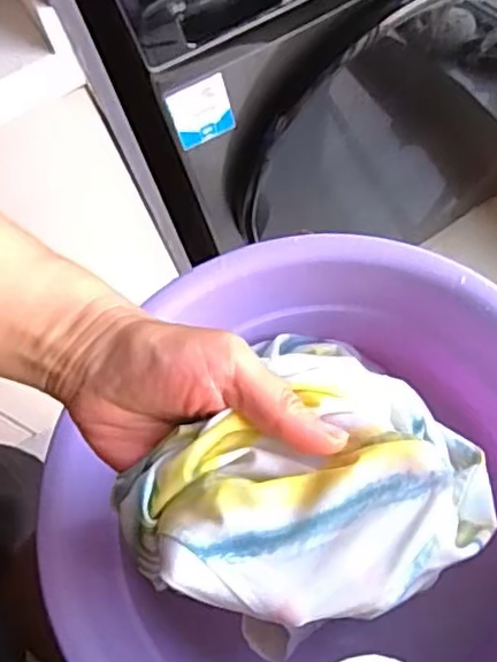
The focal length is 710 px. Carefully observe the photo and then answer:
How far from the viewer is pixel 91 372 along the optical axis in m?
0.32

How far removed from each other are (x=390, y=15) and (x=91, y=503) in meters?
0.63

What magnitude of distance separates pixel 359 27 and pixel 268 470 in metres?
0.67

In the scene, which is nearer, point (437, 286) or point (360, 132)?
point (437, 286)

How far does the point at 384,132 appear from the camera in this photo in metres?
1.35

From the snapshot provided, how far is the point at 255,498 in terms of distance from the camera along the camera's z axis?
289 millimetres

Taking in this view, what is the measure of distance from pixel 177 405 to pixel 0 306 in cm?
8.7

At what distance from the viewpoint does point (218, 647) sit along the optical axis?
455 mm

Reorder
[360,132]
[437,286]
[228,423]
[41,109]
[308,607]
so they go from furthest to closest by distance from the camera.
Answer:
1. [360,132]
2. [41,109]
3. [437,286]
4. [228,423]
5. [308,607]

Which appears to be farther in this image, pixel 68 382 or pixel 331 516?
pixel 68 382

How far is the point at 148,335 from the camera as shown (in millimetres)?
310

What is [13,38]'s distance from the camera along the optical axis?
0.71 meters

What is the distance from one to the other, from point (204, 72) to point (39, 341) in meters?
0.52

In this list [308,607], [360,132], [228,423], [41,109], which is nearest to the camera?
[308,607]

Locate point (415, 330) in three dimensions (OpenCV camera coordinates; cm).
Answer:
(11.6, 0.0, 47.9)

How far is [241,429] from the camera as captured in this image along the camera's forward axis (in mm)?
305

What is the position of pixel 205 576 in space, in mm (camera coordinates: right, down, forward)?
(-17, 98, 277)

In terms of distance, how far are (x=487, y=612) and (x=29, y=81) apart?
606 mm

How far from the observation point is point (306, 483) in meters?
0.29

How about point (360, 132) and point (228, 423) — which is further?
point (360, 132)

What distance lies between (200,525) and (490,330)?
0.24 m

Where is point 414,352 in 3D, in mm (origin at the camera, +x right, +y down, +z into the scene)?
(118, 15, 490)

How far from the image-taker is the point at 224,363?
29.9cm
